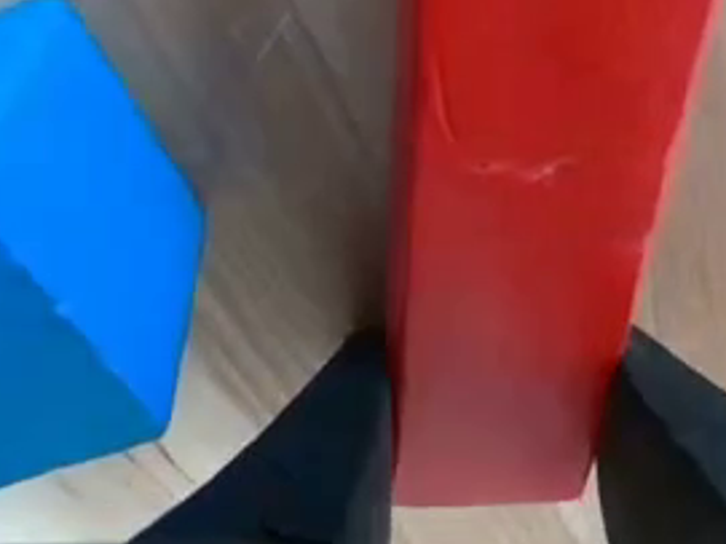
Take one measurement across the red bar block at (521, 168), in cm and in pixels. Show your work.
True size ≈ 2.4 cm
Edge pixels: (398, 164), (668, 174)
Size in pixels = √((668 − 398)² + (174 − 164)²) = 270 px
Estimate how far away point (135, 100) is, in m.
0.084
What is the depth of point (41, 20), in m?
0.073
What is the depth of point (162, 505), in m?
0.123
